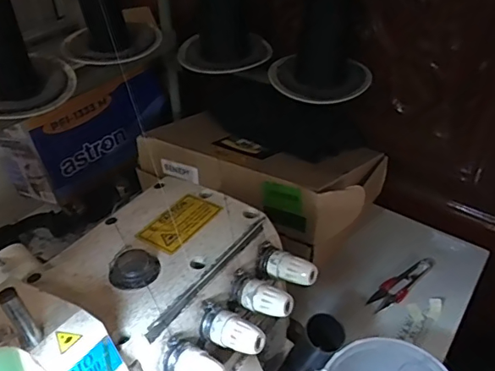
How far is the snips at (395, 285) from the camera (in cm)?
56.5
